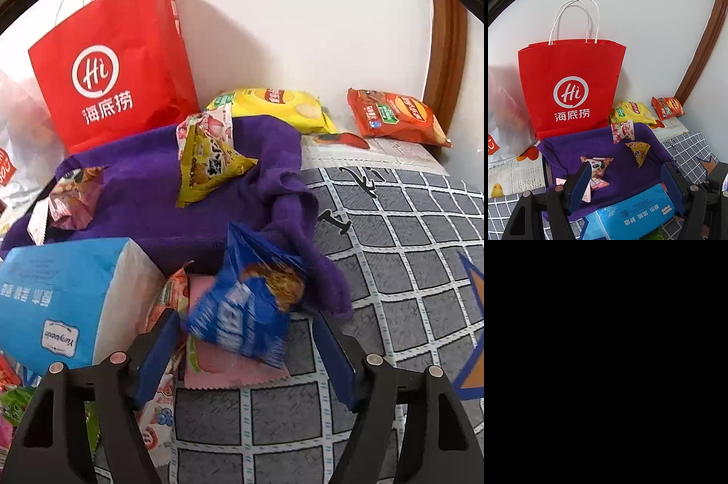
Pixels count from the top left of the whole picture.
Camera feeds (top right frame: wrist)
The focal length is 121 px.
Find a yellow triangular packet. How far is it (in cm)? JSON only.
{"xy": [638, 152], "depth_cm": 32.5}
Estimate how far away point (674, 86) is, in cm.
58.7
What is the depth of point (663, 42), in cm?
34.7
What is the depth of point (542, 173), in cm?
24.3
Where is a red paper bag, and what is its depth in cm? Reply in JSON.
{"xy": [569, 86], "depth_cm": 23.2}
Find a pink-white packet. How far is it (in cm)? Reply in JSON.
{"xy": [622, 130], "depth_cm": 37.0}
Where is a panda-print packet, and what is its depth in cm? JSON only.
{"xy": [599, 167], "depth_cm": 24.6}
